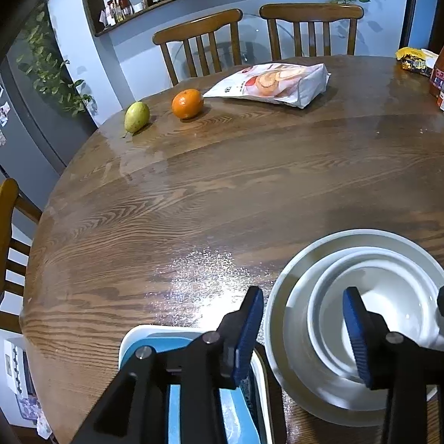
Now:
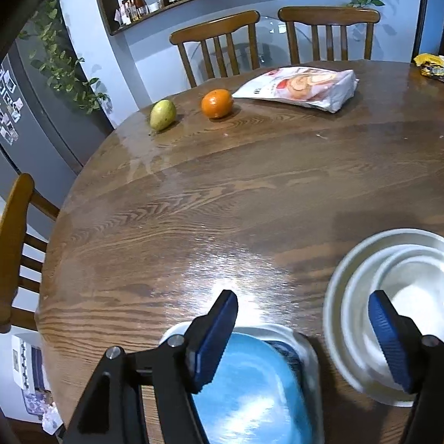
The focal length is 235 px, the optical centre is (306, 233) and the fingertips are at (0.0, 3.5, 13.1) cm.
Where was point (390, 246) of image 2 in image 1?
[343, 248]
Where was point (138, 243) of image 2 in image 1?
[106, 246]
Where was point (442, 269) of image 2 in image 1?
[400, 273]
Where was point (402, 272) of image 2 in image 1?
[357, 278]
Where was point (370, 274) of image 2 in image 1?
[317, 281]
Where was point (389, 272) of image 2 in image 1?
[336, 277]
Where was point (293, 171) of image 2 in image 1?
[256, 170]
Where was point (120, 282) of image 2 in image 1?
[91, 285]
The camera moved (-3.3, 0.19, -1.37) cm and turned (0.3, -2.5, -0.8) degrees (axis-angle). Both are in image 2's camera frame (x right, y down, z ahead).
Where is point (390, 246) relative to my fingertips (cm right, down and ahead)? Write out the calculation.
In image 1: (343, 248)
Lens distortion: too large to triangulate
Depth by eye ≈ 18.2 cm
Right of the camera ≈ 6.8 cm
Down from the camera ≈ 1.0 cm
Offset = (right, down, depth) - fingertips = (6.8, 1.0, 18.2) - (0.0, 3.5, 13.1) = (6.8, -2.5, 5.1) cm
Would the fingertips close on that exact spot? no
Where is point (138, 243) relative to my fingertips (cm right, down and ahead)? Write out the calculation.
In image 1: (106, 246)
Lens distortion: too large to triangulate
Depth by eye ≈ 25.8 cm
Right of the camera ≈ -22.8 cm
Down from the camera ≈ 1.3 cm
Offset = (right, down, depth) - fingertips = (-22.8, 1.3, 25.8) - (0.0, 3.5, 13.1) = (-22.8, -2.2, 12.7) cm
Would the fingertips close on that exact spot? no
